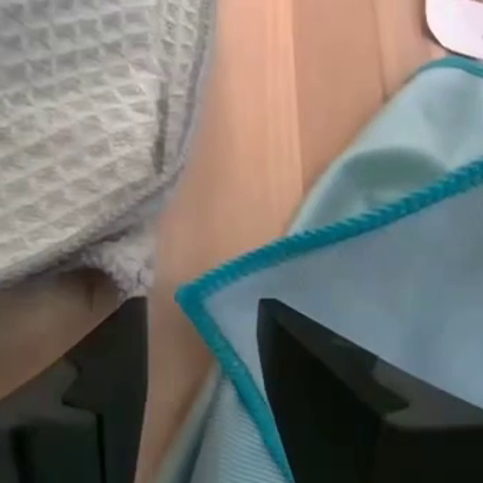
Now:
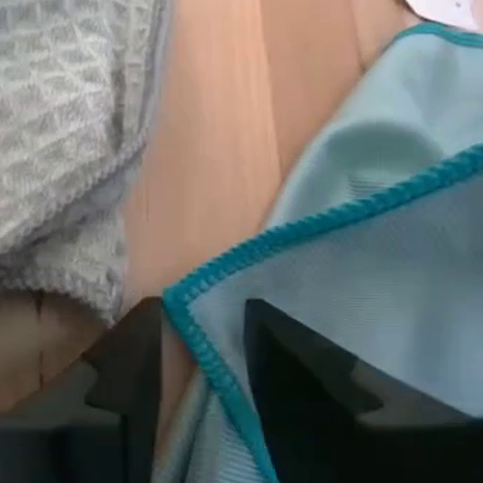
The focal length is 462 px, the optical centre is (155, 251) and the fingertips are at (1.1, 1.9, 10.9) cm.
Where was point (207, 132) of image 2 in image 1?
[237, 152]
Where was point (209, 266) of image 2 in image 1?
[225, 268]
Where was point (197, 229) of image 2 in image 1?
[222, 235]
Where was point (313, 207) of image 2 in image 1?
[331, 220]
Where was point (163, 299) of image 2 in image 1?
[178, 296]
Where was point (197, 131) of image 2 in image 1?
[228, 151]
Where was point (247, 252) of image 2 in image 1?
[264, 256]
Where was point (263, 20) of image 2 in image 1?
[294, 51]
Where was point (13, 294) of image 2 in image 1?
[72, 284]
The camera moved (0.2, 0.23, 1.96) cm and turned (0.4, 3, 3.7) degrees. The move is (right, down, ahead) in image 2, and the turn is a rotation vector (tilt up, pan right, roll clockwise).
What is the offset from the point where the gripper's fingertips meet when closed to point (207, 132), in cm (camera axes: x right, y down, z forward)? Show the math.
Match in image 1: (237, 152)
Lens distortion: small
Corrected for the turn = (237, 152) rotated by (-0.4, -3, -3.7) degrees = (206, 152)
Disparity in y = 152 - 132 = 20 px
Pixels from centre = 152 - 251 = -99 px
Depth = (focal length * move down - pixels from centre * move ahead) / disparity = (462 * 0.23 - (-99) * 1.96) / 20 = (106.26 - (-194.04)) / 20 = 300.3 / 20 = 15.0 cm
Right of the camera = (x - centre x) * depth / focal length = (207 - 155) * 15.0 / 462 = 1.7 cm
Down from the camera = (y - centre y) * depth / focal length = (132 - 251) * 15.0 / 462 = -3.9 cm
Offset = (right, down, depth) - fingertips = (1.7, -3.9, 15.0) - (1.1, 1.9, 10.9) = (0.6, -5.8, 4.1) cm
If I closed now, would that point be between the fingertips? no
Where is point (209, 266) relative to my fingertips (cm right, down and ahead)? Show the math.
Match in image 1: (225, 268)
Lens distortion: small
Corrected for the turn = (225, 268) rotated by (-0.4, -3, -3.7) degrees = (202, 267)
Disparity in x = 202 - 209 = -7 px, too small to triangulate
Estimated depth: about 12.2 cm
Right of the camera = (x - centre x) * depth / focal length = (209 - 155) * 12.2 / 462 = 1.4 cm
Down from the camera = (y - centre y) * depth / focal length = (266 - 251) * 12.2 / 462 = 0.4 cm
Offset = (right, down, depth) - fingertips = (1.4, 0.4, 12.2) - (1.1, 1.9, 10.9) = (0.3, -1.5, 1.3) cm
If I closed now, would that point be between the fingertips? no
